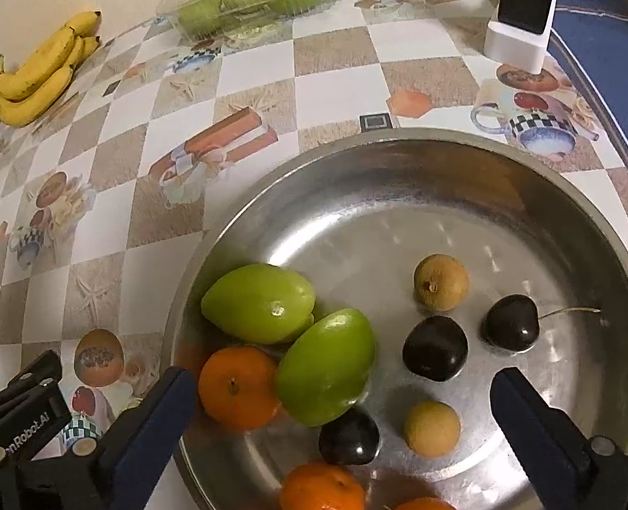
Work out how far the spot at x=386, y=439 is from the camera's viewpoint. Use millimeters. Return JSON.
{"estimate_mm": 152}
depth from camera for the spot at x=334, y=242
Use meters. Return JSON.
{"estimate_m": 0.195}
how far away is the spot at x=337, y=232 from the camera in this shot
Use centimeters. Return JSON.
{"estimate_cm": 19.6}
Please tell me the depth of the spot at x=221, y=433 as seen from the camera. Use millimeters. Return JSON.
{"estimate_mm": 158}
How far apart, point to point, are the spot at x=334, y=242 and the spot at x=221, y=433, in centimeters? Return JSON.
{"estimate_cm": 11.6}
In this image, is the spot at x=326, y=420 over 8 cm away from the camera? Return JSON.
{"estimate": true}
